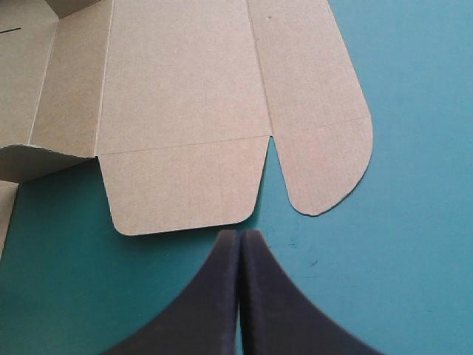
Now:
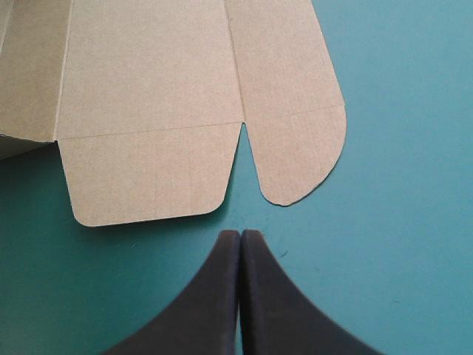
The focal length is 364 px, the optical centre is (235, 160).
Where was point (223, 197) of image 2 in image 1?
[253, 208]
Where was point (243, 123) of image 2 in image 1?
[271, 136]
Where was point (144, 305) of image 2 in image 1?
hidden
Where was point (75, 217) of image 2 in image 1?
[114, 227]
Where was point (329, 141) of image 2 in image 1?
[357, 152]
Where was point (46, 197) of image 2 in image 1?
[88, 208]
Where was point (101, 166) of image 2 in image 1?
[138, 179]
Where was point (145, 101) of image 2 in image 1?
[177, 118]
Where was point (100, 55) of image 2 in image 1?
[136, 76]
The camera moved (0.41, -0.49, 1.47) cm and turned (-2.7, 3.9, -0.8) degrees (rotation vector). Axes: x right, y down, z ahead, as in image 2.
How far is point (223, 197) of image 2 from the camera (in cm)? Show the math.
Match in image 1: (253, 208)
Lens distortion: small
Without the rotation = (253, 208) rotated by (2.7, -3.9, 0.8) degrees = (228, 191)
Disparity in y = 191 - 197 = -6 px, too small to triangulate
Depth by eye ≈ 32.5 cm
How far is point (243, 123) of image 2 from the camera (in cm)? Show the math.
Match in image 1: (271, 136)
Lens distortion: small
Without the rotation = (271, 136) rotated by (2.7, -3.9, 0.8) degrees = (247, 119)
Disparity in x = 247 - 243 = 4 px, too small to triangulate
Depth by eye ≈ 36.6 cm
